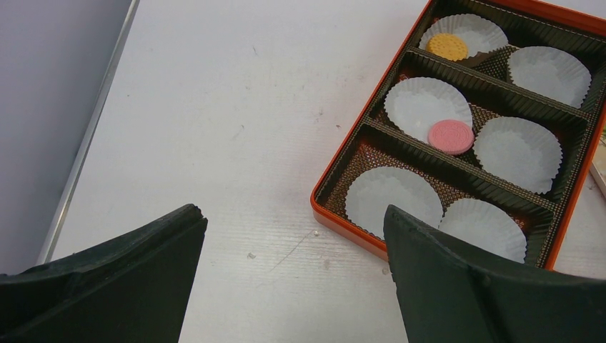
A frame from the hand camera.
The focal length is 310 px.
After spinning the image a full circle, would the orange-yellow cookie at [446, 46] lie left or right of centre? Right.
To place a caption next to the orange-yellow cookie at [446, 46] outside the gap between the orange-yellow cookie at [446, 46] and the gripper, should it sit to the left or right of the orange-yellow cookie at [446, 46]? Right.
